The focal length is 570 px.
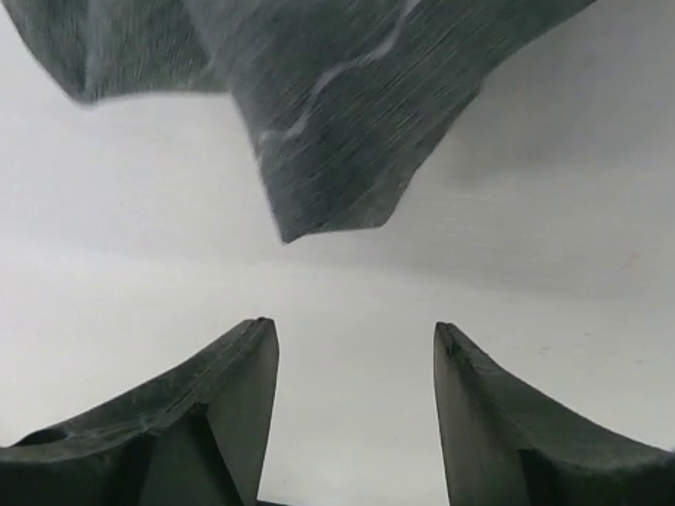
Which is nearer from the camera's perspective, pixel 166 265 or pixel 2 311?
pixel 166 265

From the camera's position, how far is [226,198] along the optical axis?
0.197m

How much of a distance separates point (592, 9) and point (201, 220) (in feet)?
0.460

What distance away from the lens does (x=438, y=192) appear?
0.177m

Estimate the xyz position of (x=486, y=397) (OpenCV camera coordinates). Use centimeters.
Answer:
(2.4, 2.3, 8.9)

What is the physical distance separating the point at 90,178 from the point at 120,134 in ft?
0.086

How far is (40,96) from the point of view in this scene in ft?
0.604

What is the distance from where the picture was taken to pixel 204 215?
205 mm

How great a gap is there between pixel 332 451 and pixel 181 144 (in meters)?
0.200

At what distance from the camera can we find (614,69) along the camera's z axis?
0.454 feet

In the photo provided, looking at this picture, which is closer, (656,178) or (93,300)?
(656,178)

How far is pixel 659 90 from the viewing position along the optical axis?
139 mm

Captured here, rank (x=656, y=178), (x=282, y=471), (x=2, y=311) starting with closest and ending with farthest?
1. (x=656, y=178)
2. (x=2, y=311)
3. (x=282, y=471)

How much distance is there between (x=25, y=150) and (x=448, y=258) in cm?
15.1

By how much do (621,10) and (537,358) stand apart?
135 millimetres

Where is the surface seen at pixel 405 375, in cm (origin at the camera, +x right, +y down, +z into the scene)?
(3.0, 5.4, 24.8)

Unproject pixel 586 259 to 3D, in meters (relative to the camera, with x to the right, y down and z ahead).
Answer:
(0.082, 0.002, 0.182)

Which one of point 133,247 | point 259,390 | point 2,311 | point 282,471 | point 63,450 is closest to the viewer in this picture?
point 63,450

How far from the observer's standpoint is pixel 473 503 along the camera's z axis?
86 millimetres

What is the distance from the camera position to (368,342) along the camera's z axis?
0.237 m

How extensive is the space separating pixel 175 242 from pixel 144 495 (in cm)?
16.0

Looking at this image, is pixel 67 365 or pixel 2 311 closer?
pixel 2 311

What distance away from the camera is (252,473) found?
0.124 m
